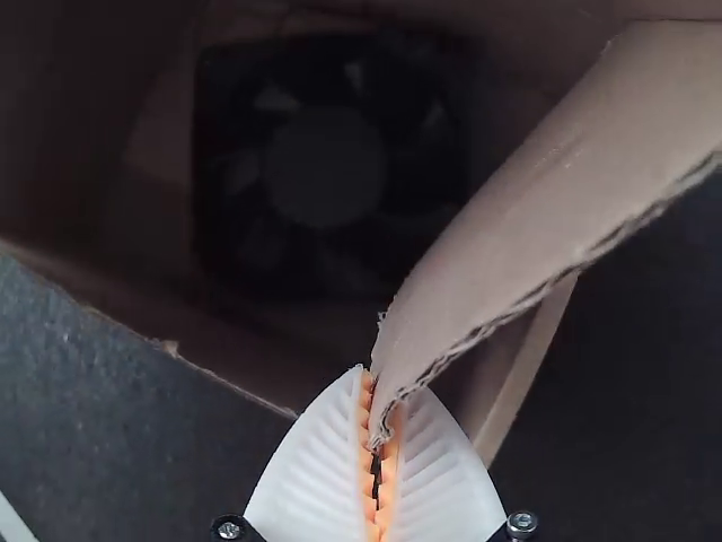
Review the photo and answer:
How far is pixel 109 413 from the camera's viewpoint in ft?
0.89

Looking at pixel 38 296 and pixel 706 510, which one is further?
pixel 38 296

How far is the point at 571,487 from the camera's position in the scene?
0.679ft

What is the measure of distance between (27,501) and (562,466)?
283mm

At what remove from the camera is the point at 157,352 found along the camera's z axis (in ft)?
0.88

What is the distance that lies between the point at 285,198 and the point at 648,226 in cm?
14.7

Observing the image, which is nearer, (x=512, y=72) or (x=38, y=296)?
(x=512, y=72)

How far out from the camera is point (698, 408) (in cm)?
19.7

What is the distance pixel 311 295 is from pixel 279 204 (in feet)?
0.13

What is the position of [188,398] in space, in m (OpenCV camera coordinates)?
(-0.079, 0.050, 0.259)

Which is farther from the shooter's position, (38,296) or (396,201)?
(38,296)

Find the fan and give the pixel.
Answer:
(327, 169)

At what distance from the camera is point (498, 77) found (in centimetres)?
23.4

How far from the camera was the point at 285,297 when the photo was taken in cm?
25.6

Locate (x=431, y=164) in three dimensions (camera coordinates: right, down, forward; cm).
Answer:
(2.5, -4.8, 24.2)

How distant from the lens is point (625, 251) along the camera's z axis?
0.22m

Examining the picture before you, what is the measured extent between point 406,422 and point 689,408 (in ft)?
0.43

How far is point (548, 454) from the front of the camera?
212mm
